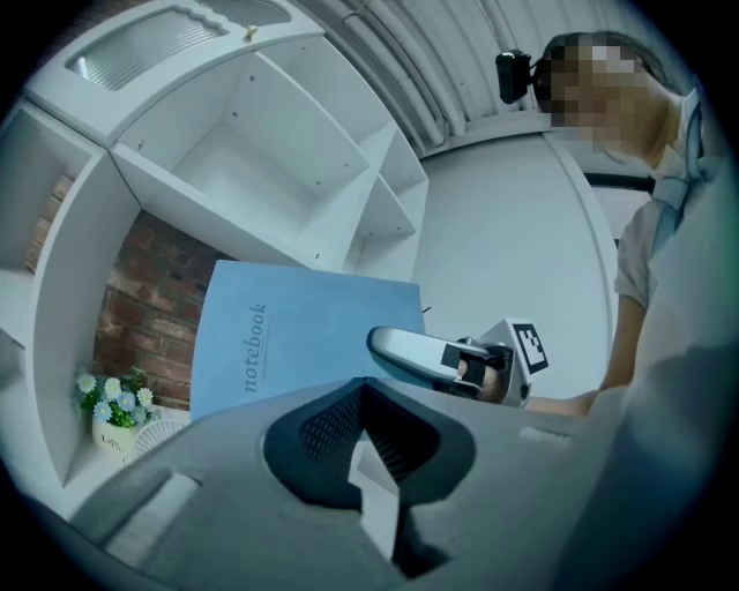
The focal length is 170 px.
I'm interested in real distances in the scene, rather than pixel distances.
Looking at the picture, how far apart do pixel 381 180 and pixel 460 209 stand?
754 millimetres

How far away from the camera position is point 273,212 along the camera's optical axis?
44.9cm

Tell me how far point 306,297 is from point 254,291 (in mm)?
44

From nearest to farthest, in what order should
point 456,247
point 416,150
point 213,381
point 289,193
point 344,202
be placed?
point 213,381, point 344,202, point 289,193, point 456,247, point 416,150

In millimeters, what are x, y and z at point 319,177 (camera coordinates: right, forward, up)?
(-145, 465, 356)

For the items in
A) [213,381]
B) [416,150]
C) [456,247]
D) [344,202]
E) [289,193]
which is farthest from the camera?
[416,150]

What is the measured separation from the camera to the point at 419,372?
129 millimetres

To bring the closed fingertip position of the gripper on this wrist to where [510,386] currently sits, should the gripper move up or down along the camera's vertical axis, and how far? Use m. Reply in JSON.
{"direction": "down", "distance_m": 0.019}

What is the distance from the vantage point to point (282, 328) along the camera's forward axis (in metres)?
0.13

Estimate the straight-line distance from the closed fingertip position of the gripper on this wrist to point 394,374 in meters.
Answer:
0.04

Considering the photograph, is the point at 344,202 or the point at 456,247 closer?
the point at 344,202

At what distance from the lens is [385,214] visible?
1.835ft

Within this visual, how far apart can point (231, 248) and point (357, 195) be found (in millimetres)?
307

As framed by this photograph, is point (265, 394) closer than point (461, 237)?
Yes

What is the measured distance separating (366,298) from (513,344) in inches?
5.67

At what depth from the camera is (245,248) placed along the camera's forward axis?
287mm

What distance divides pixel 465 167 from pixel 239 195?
138.8 centimetres

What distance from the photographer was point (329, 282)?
16.0cm

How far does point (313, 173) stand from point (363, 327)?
1.706 ft

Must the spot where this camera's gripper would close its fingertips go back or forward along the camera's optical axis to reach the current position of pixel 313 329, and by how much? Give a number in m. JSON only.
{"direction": "forward", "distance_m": 0.027}

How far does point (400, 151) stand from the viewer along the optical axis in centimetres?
58.1

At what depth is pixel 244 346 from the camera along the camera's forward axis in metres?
0.11

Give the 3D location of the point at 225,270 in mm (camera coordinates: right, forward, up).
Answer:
(-125, 129, 20)

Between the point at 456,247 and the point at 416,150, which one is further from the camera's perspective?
the point at 416,150

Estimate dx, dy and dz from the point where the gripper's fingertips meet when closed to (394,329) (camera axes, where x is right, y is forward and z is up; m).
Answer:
(0.015, 0.034, 0.023)

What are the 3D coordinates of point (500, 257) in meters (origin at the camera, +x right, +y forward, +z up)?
(0.647, 0.718, 0.173)

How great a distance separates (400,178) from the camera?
705 mm
